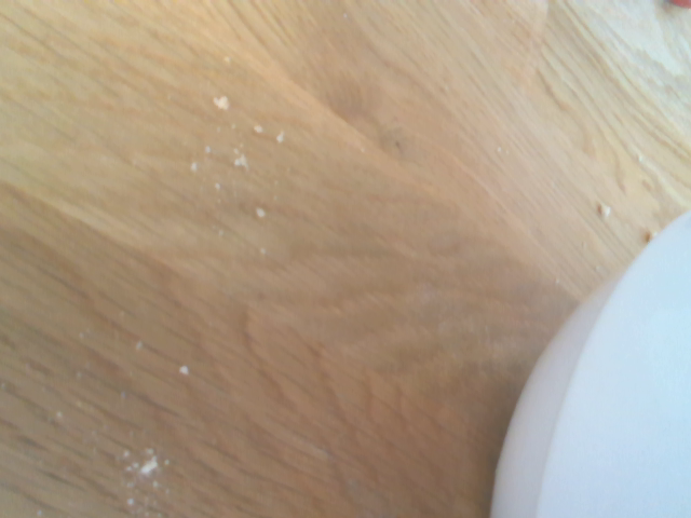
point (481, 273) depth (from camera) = 17 cm
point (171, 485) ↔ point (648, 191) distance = 20 cm
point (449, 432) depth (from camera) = 15 cm
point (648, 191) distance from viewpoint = 24 cm
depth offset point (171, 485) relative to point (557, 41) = -10 cm
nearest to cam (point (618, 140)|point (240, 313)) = Point (240, 313)
